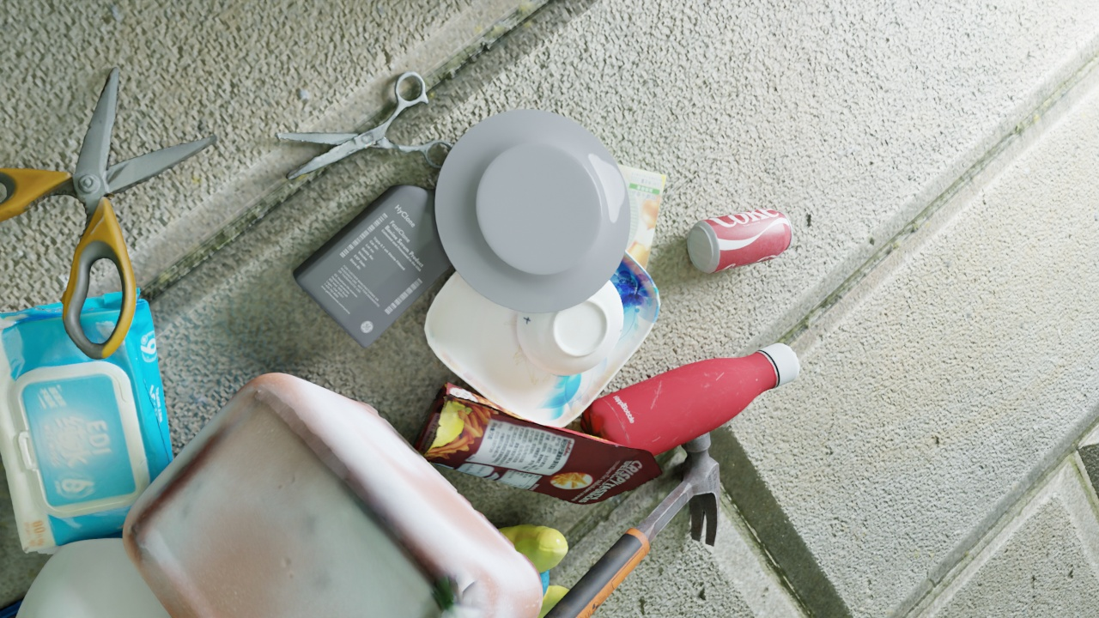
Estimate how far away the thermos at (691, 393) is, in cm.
80.1
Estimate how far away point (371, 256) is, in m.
0.66
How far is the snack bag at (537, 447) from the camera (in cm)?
72.1
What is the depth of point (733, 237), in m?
0.77
